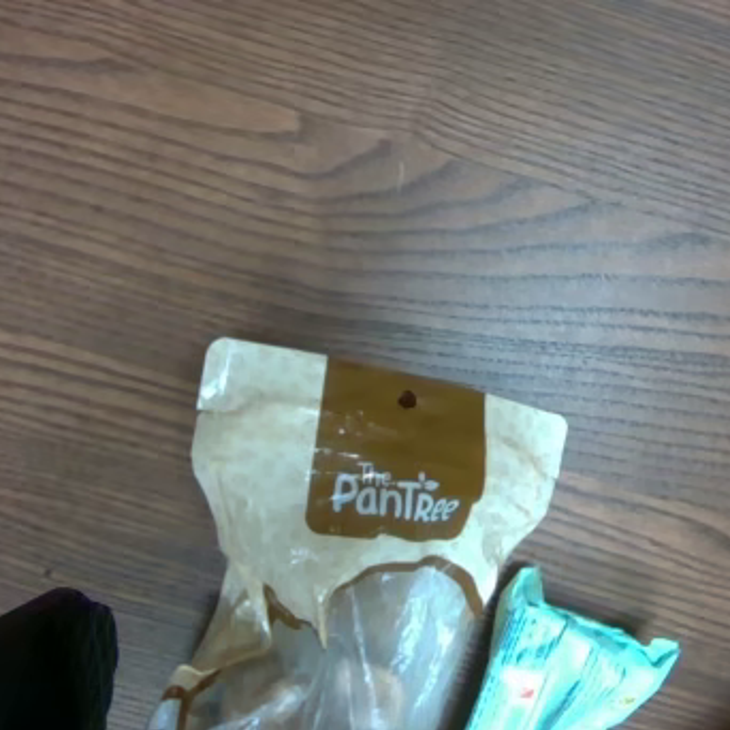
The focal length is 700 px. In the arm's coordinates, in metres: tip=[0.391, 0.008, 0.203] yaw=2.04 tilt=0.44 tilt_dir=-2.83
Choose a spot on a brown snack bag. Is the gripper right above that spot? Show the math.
Brown snack bag: pixel (376, 470)
Where the gripper would land: (398, 470)
Offset right in the picture: about -0.008 m
Offset up in the picture: about 0.000 m
Picture right, in the arm's axes = (cos(yaw), sin(yaw)) = (cos(2.04), sin(2.04)) = (-0.452, 0.892)
Picture up, in the arm's axes = (-sin(yaw), cos(yaw)) = (-0.892, -0.452)
Move = offset right * picture right + offset up * picture up = -0.008 * (-0.452, 0.892) + 0.000 * (-0.892, -0.452) = (0.004, -0.007) m
New position = tip + move = (0.391, 0.008) + (0.004, -0.007) = (0.395, 0.001) m
Distance to move = sqrt(0.004^2 + (-0.007)^2) = 0.008 m
Lined up (within 0.02 m)? 0.008 < 0.02, so yes
